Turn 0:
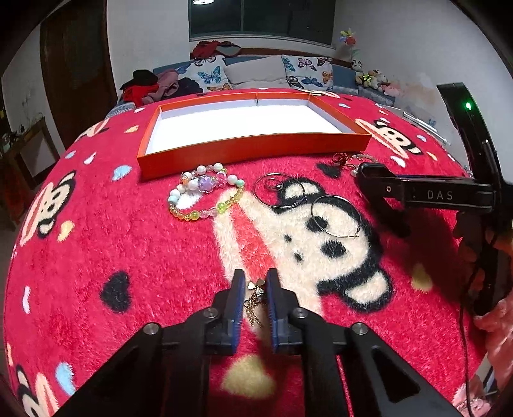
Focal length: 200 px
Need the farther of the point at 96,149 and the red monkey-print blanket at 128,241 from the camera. The point at 96,149.
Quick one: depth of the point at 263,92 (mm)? Approximately 315 millimeters.
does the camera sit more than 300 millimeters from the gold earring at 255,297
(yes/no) No.
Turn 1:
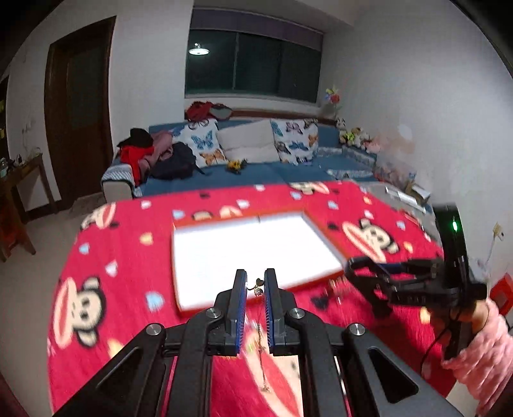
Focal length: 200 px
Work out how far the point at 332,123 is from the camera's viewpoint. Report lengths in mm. Approximately 2360 millimeters.
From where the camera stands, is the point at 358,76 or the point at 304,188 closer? The point at 304,188.
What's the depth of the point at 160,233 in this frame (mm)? Approximately 386 millimeters.
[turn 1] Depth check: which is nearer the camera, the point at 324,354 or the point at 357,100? The point at 324,354.
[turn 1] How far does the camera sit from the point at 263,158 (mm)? Approximately 1821 millimeters.
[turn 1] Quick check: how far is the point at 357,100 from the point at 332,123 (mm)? Approximately 515 millimeters.
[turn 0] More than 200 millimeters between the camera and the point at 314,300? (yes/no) No.
